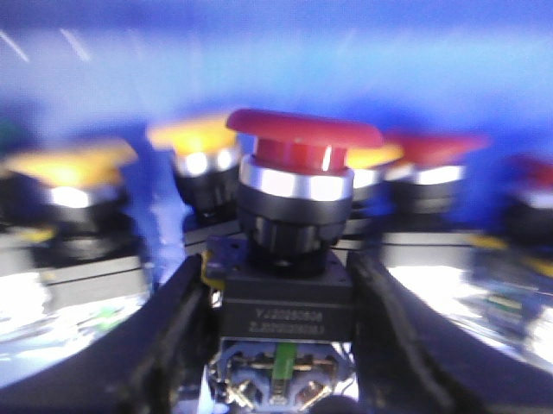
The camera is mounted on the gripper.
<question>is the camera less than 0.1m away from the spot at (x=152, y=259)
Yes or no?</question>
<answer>No.</answer>
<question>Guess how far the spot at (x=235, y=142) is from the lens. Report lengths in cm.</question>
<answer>Its depth is about 17.0cm.</answer>
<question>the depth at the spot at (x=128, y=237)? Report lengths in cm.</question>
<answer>Looks like 17.0cm.</answer>
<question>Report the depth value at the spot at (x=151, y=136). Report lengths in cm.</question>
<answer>Estimated at 18.7cm.</answer>
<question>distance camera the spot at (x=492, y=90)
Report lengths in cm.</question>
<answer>I'd estimate 19.8cm.</answer>
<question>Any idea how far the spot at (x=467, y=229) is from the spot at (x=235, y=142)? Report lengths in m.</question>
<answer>It's about 0.109m.</answer>
